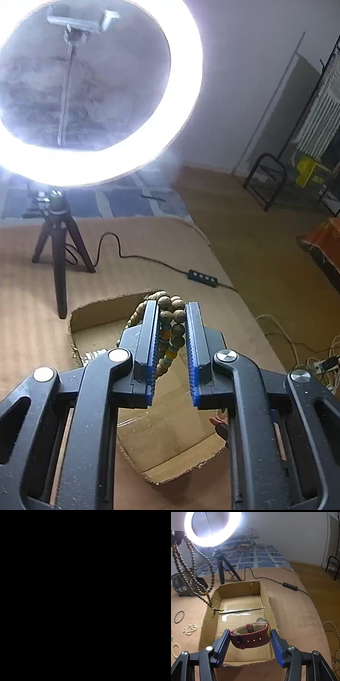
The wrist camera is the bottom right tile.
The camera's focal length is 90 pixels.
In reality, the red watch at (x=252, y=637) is 5.1 centimetres wide.
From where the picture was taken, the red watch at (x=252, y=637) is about 9.7 centimetres away.
